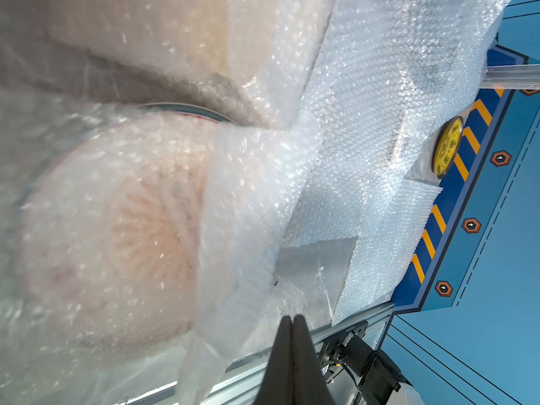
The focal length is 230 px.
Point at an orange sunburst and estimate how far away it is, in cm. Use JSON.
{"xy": [117, 227], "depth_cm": 16.1}
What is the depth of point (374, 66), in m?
0.29
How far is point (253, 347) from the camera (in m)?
0.31
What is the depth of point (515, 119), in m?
0.64
